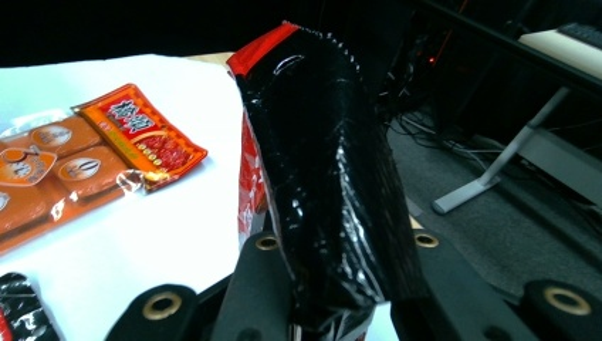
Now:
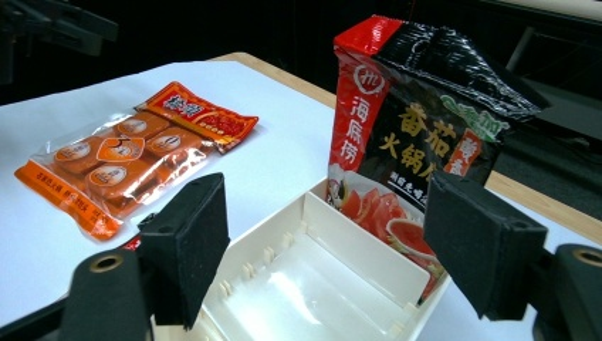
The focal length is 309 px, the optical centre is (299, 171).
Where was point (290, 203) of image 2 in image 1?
hidden
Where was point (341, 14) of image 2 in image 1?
[371, 23]
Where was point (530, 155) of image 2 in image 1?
[538, 213]
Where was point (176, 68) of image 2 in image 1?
[150, 62]
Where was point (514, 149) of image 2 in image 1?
[523, 204]
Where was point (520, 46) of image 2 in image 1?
[554, 98]
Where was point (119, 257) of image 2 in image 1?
on the gripper
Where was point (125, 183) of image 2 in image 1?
[0, 220]
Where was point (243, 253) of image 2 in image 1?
out of view
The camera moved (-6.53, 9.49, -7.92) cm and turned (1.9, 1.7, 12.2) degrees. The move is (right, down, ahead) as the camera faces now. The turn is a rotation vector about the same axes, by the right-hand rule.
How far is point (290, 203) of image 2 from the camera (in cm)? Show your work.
Same point in image 1: hidden, so can't triangulate
Depth by eye ≈ 28.5 cm
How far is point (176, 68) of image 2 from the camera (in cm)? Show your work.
Same point in image 1: (150, 62)
Lens distortion: small
With the camera's turn undone = (150, 62) rotated by (-1.9, -1.7, -12.2) degrees = (121, 107)
Disparity in x = 121 − 176 = -55 px
Pixels from centre = 121 − 299 = -178 px
Depth = (focal length × move right − pixels from centre × move ahead) / disparity = (309 × (-6.53) − (-178) × (-7.92)) / (-55) = (-2017.77 − 1409.76) / (-55) = -3427.53 / (-55) = 62.3 cm
